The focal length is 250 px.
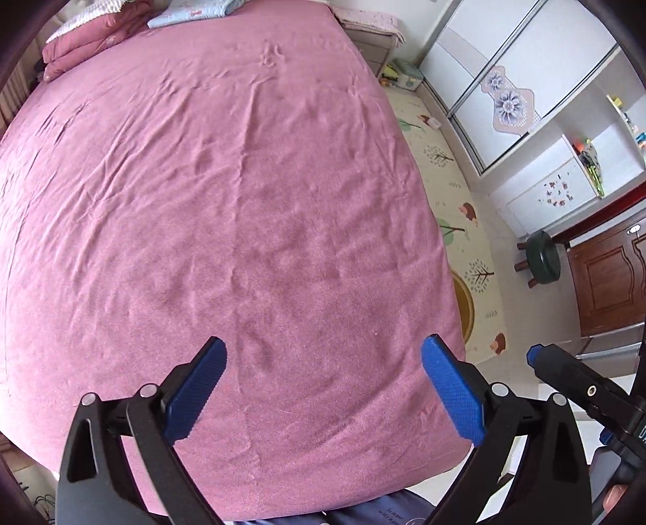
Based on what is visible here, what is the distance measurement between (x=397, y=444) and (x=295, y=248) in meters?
0.34

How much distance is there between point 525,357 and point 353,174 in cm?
154.3

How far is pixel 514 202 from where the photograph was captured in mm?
1195

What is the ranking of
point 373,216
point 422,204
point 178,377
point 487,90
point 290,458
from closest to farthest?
1. point 178,377
2. point 290,458
3. point 373,216
4. point 422,204
5. point 487,90

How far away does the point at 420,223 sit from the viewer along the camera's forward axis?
44.8 centimetres

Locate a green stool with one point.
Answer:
[542,258]

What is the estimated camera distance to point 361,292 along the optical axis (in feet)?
1.21

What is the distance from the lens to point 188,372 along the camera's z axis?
0.08m

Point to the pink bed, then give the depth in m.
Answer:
(226, 210), 0.360 m

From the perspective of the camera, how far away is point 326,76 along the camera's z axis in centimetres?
53.2

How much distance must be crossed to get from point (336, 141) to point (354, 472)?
0.58 m

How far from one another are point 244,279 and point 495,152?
1519 mm

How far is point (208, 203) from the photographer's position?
0.36 metres

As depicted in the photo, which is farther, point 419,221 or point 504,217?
point 504,217

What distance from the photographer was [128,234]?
0.31 metres

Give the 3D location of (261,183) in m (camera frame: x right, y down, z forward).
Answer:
(-0.103, -0.142, 0.385)

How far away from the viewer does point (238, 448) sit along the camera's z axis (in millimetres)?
259

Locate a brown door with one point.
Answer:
(606, 278)

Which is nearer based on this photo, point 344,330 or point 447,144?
point 344,330

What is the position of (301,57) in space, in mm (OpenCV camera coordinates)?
(-69, -645, 549)
